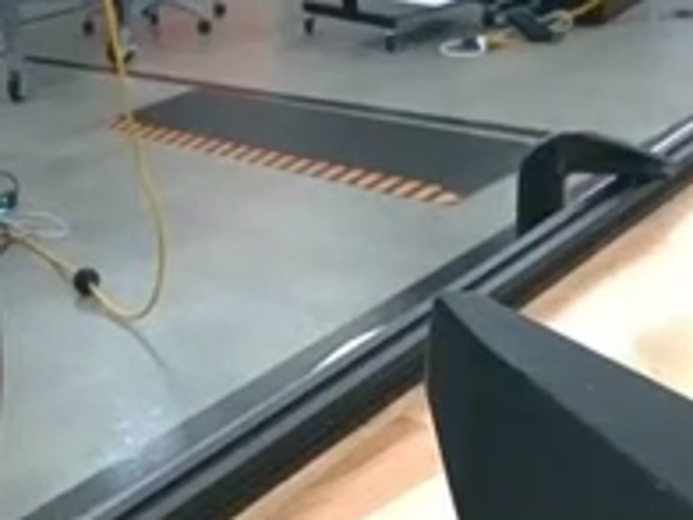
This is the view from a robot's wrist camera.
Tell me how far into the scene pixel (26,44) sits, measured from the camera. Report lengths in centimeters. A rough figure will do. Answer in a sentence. From the lens, pixel (26,44) is about 471 centimeters away.
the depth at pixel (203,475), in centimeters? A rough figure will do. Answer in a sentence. In camera coordinates, pixel (203,475) has a depth of 43 centimeters.
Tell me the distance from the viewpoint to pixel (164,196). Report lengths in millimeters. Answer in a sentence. Along the camera's viewing axis, pixel (164,196) is 3069 millimeters out.
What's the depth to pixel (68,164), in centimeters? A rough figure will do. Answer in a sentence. The z-distance from the camera to pixel (68,164) is 335 centimeters.
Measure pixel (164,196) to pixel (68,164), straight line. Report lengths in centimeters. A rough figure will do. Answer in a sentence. The 3D distance between pixel (164,196) and pixel (68,164) comes to 46 centimeters.
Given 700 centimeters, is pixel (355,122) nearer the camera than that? yep
